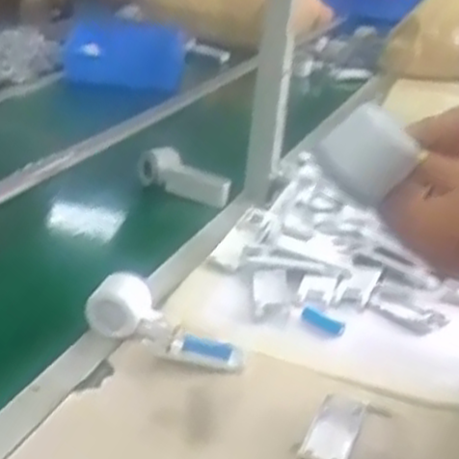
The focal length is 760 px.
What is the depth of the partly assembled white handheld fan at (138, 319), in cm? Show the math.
Opposite edges: (87, 299), (242, 353)
True size ≈ 16.8 cm
Size in the image = √((242 - 87)² + (353 - 299)²) = 164 px
Depth = focal length × true size / size in the image = 760 × 16.8 / 164 = 77.9 cm
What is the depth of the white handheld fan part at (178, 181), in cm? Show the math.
Opposite edges: (138, 161), (230, 189)
True size ≈ 15.3 cm
Size in the image = √((230 - 138)² + (189 - 161)²) = 96 px
Depth = focal length × true size / size in the image = 760 × 15.3 / 96 = 121.1 cm
